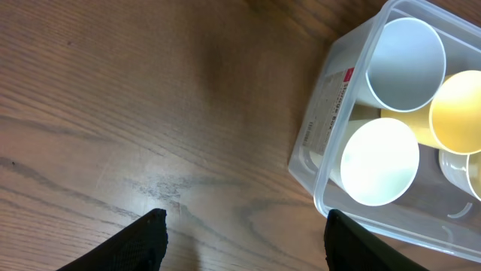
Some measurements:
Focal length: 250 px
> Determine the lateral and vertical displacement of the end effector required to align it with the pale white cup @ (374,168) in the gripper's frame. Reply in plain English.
The gripper should go 11.7 cm to the right and 4.7 cm down.
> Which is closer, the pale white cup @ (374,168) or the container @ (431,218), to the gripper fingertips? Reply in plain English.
Nearer: the pale white cup
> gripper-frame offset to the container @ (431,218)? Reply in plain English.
Using the gripper's own axes, the move from the fingertips to the container @ (431,218) is 26.3 cm to the right, 17.6 cm down and 18.0 cm forward.
